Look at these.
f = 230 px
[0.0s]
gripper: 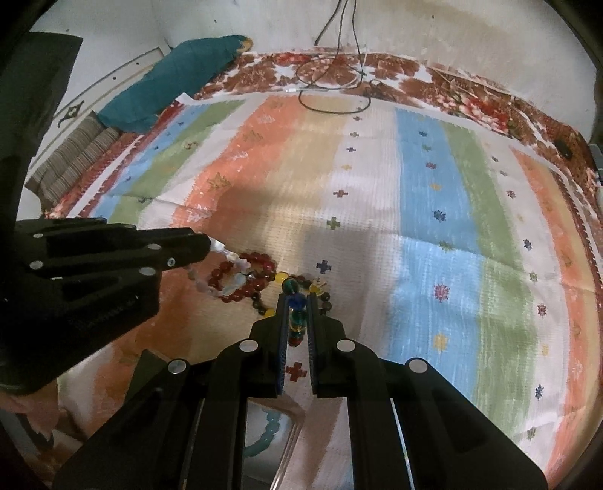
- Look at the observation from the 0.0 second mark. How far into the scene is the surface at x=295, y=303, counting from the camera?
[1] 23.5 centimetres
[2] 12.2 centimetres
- 2
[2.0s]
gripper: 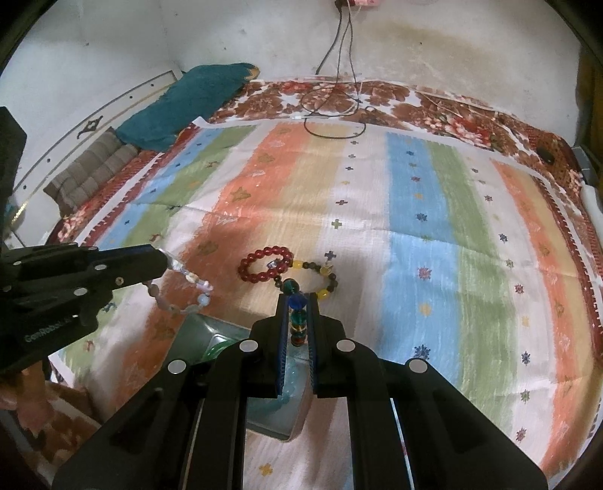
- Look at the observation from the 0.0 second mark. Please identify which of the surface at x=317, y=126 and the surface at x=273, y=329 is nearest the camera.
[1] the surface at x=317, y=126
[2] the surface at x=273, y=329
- 2
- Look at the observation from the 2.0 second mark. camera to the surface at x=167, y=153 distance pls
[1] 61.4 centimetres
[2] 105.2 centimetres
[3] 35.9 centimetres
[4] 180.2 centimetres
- 1
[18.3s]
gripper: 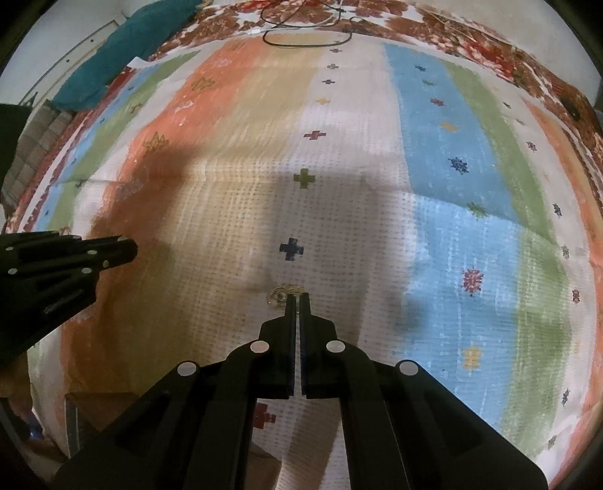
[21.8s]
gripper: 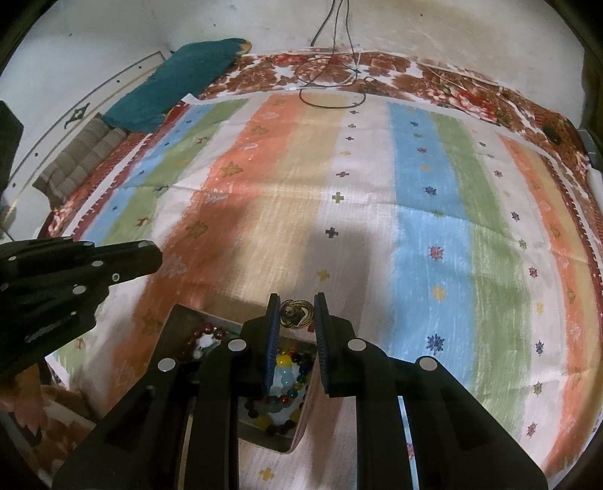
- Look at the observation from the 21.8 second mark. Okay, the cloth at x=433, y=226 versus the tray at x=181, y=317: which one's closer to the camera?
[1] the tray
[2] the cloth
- 1
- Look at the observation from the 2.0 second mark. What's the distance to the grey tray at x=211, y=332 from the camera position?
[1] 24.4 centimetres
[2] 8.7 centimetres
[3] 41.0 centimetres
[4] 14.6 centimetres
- 1
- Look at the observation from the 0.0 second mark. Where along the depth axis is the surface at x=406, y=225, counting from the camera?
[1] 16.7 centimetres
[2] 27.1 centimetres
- 2
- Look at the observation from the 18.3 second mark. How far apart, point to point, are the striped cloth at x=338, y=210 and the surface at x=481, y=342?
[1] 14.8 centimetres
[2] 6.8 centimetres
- 1
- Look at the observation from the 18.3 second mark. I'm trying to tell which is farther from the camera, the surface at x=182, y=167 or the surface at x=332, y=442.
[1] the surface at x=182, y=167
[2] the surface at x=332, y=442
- 1
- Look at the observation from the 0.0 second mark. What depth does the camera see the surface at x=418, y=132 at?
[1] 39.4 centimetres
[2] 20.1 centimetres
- 1
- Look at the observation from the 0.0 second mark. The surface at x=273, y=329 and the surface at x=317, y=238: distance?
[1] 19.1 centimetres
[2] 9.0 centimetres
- 1
